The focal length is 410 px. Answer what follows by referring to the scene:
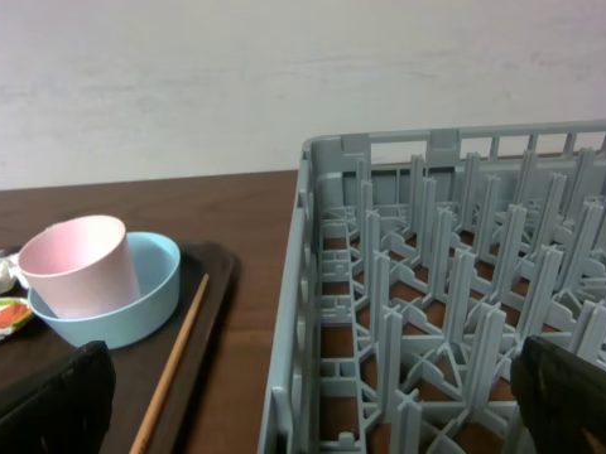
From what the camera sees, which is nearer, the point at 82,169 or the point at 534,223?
the point at 534,223

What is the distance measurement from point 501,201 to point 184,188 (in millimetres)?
418

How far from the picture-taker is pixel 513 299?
32.7 centimetres

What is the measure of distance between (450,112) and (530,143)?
15.9 centimetres

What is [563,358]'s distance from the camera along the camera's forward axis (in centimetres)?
8.0

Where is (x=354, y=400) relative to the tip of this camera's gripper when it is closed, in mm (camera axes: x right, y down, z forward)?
(32, 77, 167)

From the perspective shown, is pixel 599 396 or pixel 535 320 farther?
pixel 535 320

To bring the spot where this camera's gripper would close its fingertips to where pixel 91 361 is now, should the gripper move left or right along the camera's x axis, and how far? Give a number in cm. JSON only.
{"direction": "left", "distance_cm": 4.6}

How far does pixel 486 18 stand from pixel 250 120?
13.08 inches

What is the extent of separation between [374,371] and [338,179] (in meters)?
0.234

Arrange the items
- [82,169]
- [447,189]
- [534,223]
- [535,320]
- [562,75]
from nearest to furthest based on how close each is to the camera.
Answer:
[535,320] → [534,223] → [447,189] → [562,75] → [82,169]

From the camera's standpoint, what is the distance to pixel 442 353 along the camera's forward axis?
28.3 centimetres

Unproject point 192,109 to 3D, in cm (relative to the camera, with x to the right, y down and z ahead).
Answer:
(-15.5, -16.6, 57.5)

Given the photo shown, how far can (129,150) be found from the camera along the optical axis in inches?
23.95

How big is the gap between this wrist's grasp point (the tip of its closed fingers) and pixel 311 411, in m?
0.154

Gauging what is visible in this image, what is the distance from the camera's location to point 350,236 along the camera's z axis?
0.427 meters

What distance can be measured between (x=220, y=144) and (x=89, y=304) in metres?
0.355

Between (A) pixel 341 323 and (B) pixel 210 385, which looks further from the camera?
(A) pixel 341 323

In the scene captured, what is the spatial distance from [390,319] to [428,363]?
0.246 feet

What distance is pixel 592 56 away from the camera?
1.716 feet

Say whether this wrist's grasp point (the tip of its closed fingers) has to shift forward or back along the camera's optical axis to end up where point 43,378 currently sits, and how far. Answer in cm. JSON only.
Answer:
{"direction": "back", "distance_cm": 2.1}

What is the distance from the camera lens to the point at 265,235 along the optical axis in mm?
465

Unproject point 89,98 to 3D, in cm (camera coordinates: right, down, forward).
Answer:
(-30.0, -18.0, 57.2)

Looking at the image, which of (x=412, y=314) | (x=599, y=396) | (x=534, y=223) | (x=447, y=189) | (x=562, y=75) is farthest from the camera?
(x=562, y=75)

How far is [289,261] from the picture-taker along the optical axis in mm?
248

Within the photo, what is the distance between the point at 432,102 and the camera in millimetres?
560

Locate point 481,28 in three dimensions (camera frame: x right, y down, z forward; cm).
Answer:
(22.6, -25.2, 51.2)
